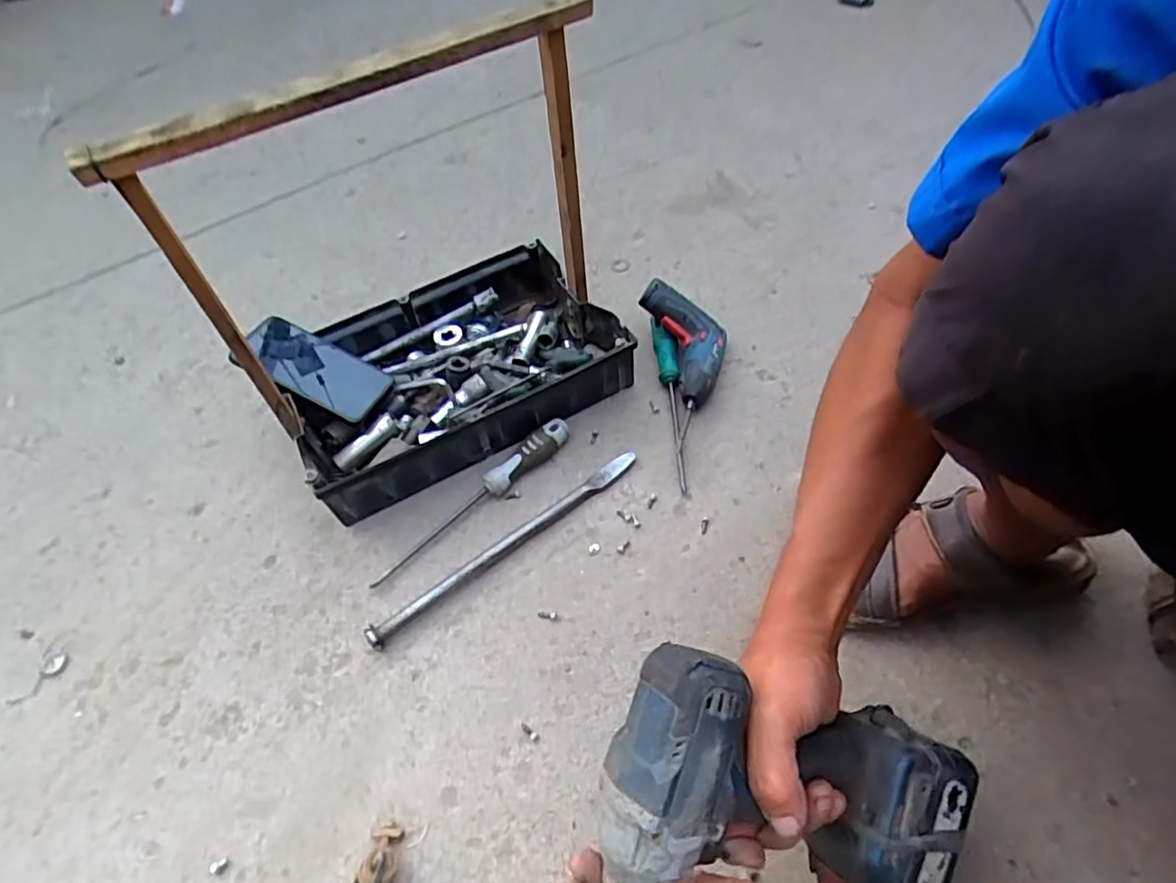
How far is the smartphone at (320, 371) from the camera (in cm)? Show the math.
Edges: (249, 334), (378, 402)
Physical span across the view ≈ 15.6 cm
Apparent span = √((378 - 249)² + (402 - 334)²) = 146 px
Focal length ≈ 640 px
Depth = focal length × physical span / apparent span = 640 × 15.6 / 146 = 68.4 cm
